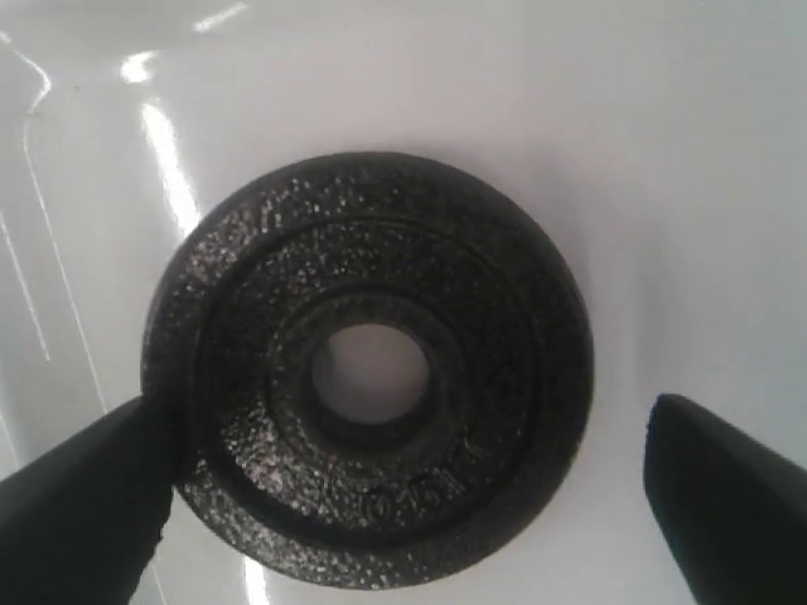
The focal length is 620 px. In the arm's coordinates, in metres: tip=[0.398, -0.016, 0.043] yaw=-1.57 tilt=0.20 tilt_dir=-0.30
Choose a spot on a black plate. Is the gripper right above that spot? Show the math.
Black plate: at (367, 371)
Going straight down, the gripper lands at: (401, 385)
Offset right in the picture ≈ -0.008 m
Offset up in the picture ≈ 0.003 m
Picture right, in the arm's axes = (cos(yaw), sin(yaw)) = (cos(-1.57), sin(-1.57)) = (0.001, -1.000)
Picture up, in the arm's axes = (-sin(yaw), cos(yaw)) = (1.000, 0.001)
Move = offset right × picture right + offset up × picture up = -0.008 × (0.001, -1.000) + 0.003 × (1.000, 0.001) = (0.003, 0.008) m
Target = tip + move = (0.398, -0.016) + (0.003, 0.008) = (0.401, -0.008) m
Length of the move = √(0.003² + 0.008²) = 0.009 m
Lined up (within 0.02 m)? 0.009 < 0.02, so yes
